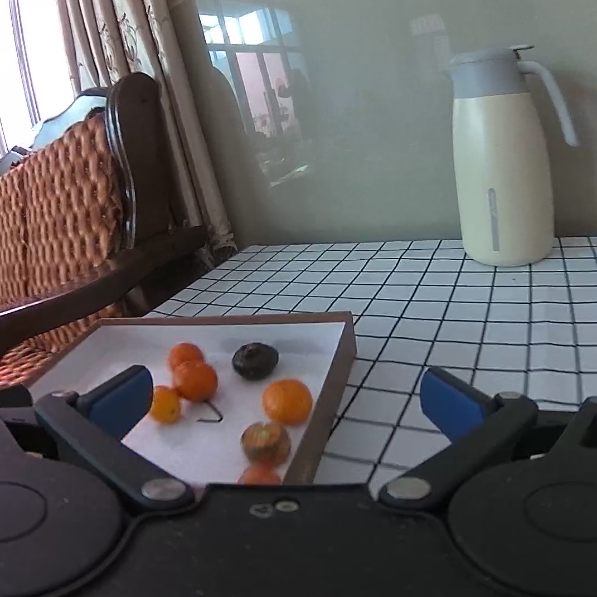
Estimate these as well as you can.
Would sliding the cream thermos jug a little leftward in the image bring it nearer to the dark purple fruit near (x=256, y=360)? yes
In the camera's image, would moving the cream thermos jug straight to the right head it toward the dark purple fruit near (x=256, y=360)? no
